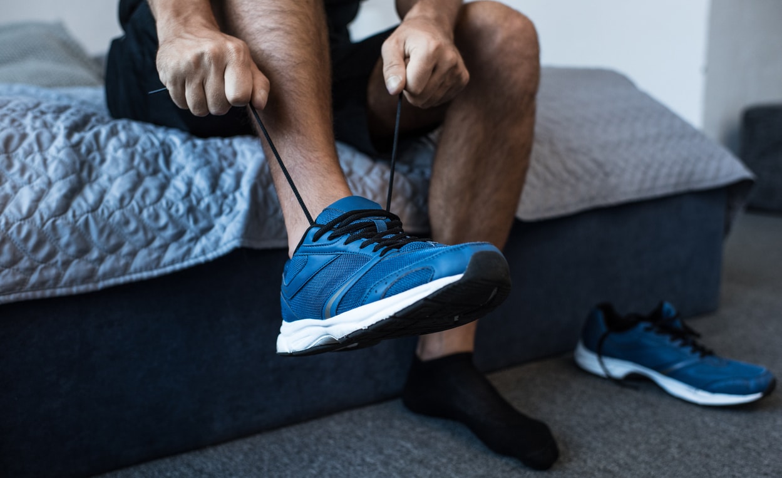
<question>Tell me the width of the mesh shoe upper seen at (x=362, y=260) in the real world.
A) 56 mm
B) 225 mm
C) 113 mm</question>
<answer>C</answer>
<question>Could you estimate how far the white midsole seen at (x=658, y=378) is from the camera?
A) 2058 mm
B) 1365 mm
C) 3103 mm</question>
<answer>B</answer>
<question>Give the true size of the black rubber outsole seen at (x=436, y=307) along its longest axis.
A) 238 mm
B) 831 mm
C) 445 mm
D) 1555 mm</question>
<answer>A</answer>
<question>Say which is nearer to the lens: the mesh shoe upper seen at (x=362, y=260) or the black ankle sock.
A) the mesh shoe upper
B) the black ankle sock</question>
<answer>A</answer>
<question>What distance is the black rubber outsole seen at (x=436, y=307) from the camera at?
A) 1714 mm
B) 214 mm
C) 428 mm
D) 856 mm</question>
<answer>D</answer>
